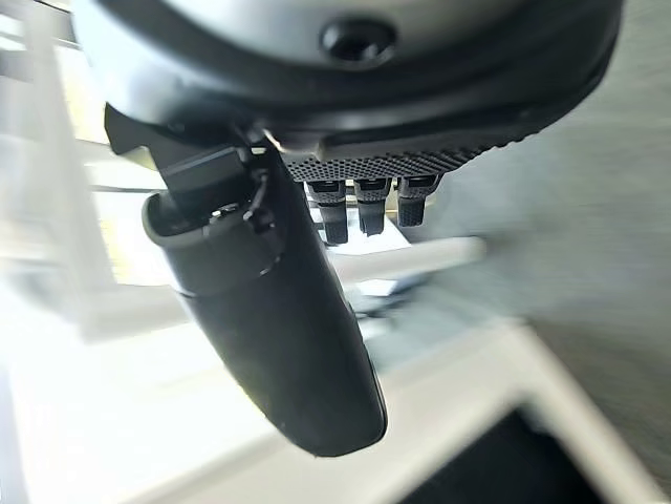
- What's the 3D distance the spot at pixel column 332, row 416 to the spot at pixel column 412, row 19? Round it. Reply in plain English.
- distance from the spot at pixel column 332, row 416 to the spot at pixel column 412, row 19 is roughly 3 inches
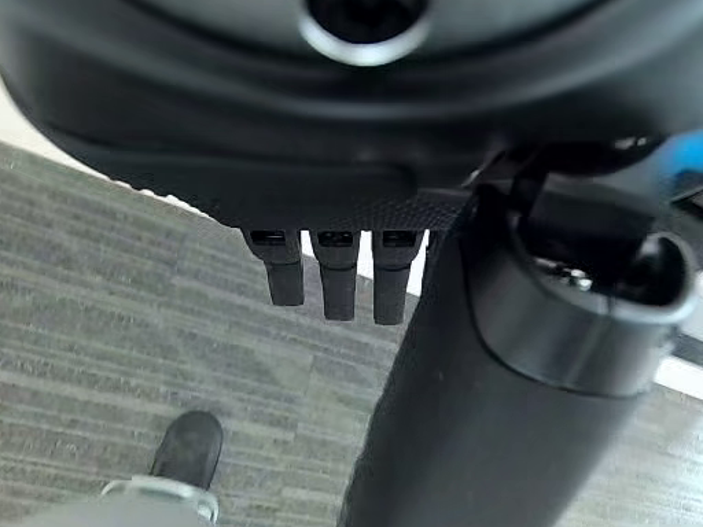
- What's the 3D distance the spot at pixel column 475, row 419 to the spot at pixel column 335, row 217? Round it. Reply in plain English.
- distance from the spot at pixel column 475, row 419 to the spot at pixel column 335, row 217 is roughly 2 inches
